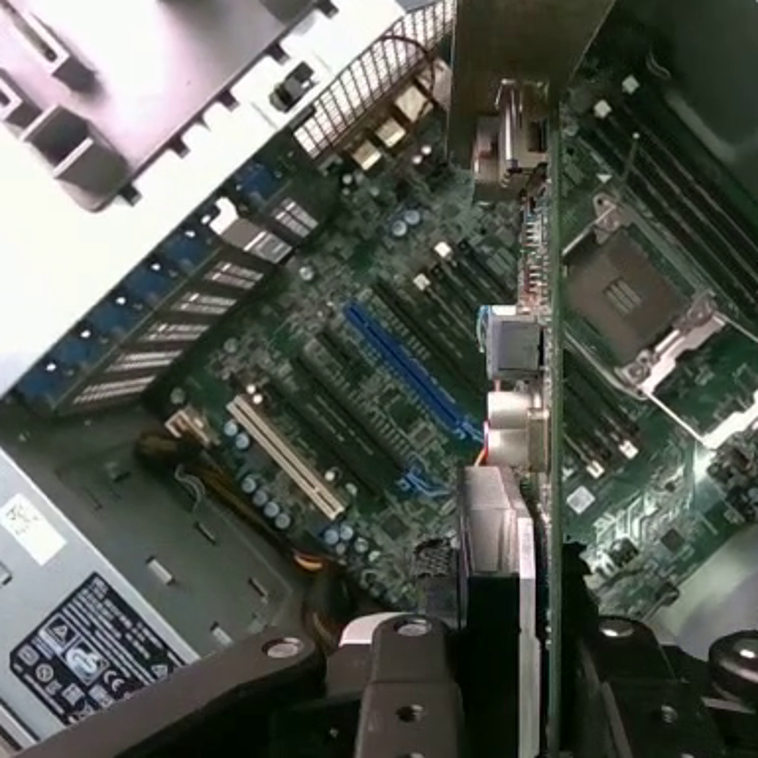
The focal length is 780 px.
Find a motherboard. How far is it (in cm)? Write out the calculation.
Location: (335, 394)
Opposite edges: (301, 550), (727, 179)
Apparent size = sqrt((727 - 301)**2 + (550 - 179)**2) = 565 px
Real size ~ 31.6 cm
Distance = focal length * real size / apparent size = 780 * 31.6 / 565 = 43.6 cm
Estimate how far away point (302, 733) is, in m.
0.097
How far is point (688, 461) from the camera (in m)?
0.438
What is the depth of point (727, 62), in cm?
35.4
